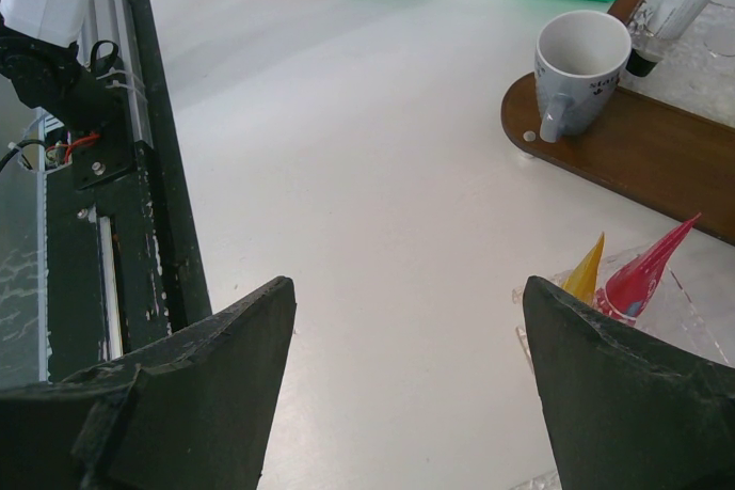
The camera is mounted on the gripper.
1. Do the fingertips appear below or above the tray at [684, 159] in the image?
Below.
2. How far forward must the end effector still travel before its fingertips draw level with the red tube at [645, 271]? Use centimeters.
About 5.7 cm.
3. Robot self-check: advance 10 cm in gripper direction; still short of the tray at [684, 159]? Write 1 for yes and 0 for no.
1
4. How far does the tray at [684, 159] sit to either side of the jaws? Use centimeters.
Right 23.2 cm.
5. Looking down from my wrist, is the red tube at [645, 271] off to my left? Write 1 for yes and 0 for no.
0
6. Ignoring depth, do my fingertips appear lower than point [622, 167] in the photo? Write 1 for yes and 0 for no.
1.
